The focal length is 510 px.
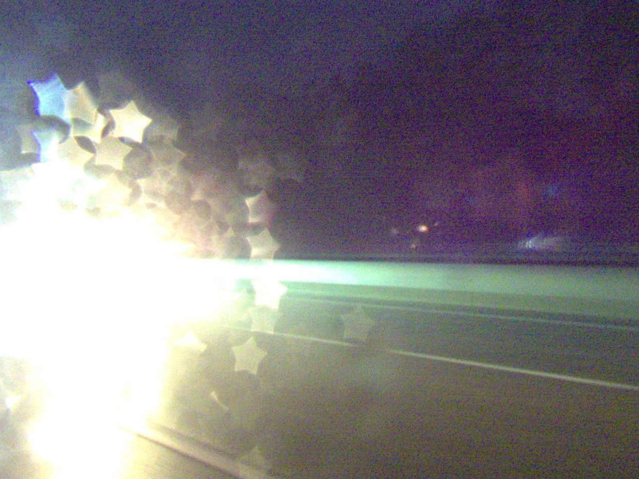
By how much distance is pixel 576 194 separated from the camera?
126 feet

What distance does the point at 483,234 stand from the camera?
128ft

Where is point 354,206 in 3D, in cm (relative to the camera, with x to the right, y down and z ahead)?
(338, -318, 5012)

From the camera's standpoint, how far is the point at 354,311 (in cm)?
1100

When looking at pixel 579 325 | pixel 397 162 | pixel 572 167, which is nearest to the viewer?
pixel 579 325

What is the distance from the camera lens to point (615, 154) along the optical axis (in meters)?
37.7

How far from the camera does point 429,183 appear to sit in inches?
1825

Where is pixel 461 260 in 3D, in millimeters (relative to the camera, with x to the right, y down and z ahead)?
(3742, 545, 13686)

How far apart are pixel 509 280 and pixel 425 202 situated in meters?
34.6

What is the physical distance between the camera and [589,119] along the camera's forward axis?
50.0m

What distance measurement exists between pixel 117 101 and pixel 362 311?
973 centimetres

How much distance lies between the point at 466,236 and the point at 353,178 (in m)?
18.2

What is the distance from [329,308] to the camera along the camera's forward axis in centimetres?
1122

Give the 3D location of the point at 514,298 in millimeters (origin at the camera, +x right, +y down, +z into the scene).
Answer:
(4100, 1210, 10949)

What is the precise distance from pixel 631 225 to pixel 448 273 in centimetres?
2831

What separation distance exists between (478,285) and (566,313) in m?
1.87

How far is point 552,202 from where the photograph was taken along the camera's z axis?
127 feet

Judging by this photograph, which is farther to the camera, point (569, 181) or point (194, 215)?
point (194, 215)

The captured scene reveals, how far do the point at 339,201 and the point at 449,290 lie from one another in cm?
4022

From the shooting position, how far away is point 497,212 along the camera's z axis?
42.7 meters

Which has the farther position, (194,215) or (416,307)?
(194,215)

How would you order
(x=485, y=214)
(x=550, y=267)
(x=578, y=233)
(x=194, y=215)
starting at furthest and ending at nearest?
1. (x=194, y=215)
2. (x=485, y=214)
3. (x=578, y=233)
4. (x=550, y=267)

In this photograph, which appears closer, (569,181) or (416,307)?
(416,307)
